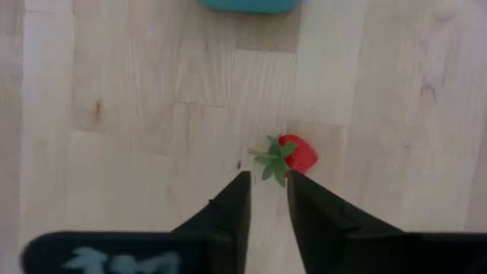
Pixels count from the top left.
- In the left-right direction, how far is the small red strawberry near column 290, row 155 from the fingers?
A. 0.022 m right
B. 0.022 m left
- A
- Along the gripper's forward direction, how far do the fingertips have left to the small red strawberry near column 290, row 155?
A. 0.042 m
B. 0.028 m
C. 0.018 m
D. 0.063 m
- D
